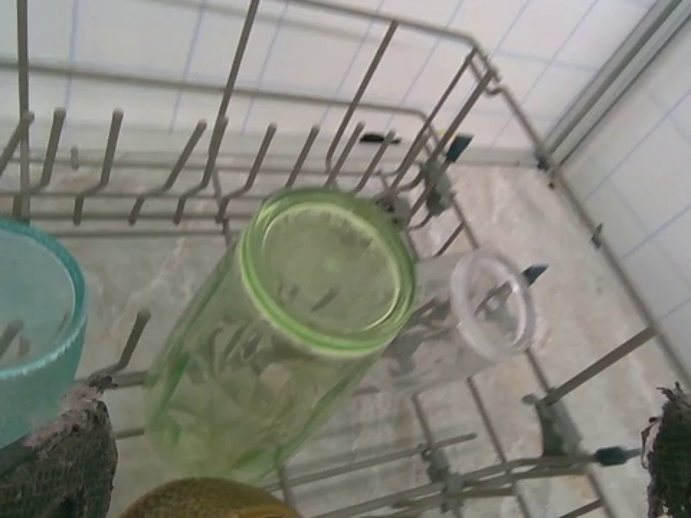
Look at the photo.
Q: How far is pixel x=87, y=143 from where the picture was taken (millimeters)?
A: 418 millimeters.
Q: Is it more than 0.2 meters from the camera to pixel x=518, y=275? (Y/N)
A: Y.
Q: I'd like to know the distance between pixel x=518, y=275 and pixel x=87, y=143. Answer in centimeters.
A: 32 centimeters.
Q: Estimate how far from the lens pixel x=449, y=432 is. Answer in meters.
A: 0.38 meters.
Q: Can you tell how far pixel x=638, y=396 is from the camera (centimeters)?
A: 46 centimeters.
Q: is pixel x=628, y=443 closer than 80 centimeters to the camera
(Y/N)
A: Y.
